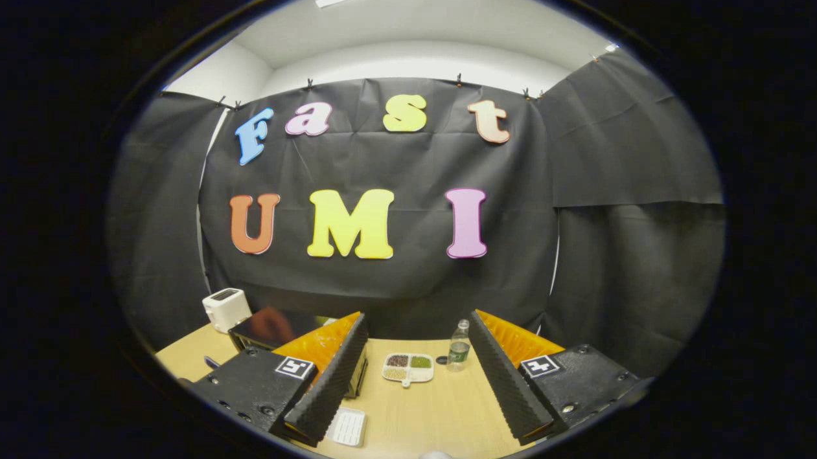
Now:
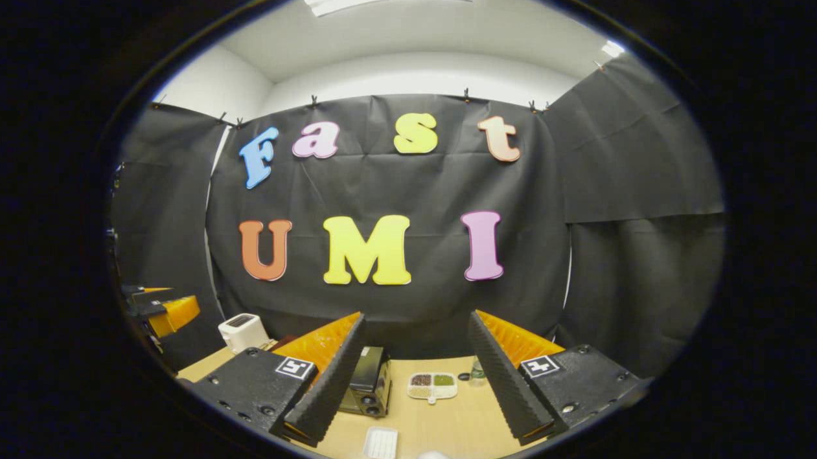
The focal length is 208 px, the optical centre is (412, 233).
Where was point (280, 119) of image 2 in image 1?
[276, 101]
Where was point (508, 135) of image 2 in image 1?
[498, 118]
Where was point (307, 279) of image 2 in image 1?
[291, 252]
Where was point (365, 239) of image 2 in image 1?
[349, 212]
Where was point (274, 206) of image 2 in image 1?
[264, 181]
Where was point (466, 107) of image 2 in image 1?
[457, 90]
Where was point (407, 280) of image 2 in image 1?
[389, 255]
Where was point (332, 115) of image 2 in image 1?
[326, 96]
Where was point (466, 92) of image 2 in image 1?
[458, 77]
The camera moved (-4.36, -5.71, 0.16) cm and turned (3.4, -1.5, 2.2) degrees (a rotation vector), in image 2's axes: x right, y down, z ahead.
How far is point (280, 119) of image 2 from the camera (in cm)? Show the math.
In image 1: (276, 101)
Lens distortion: too large to triangulate
Depth: about 72.3 cm
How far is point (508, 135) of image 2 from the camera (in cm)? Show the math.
In image 1: (498, 118)
Lens distortion: too large to triangulate
Depth: about 75.4 cm
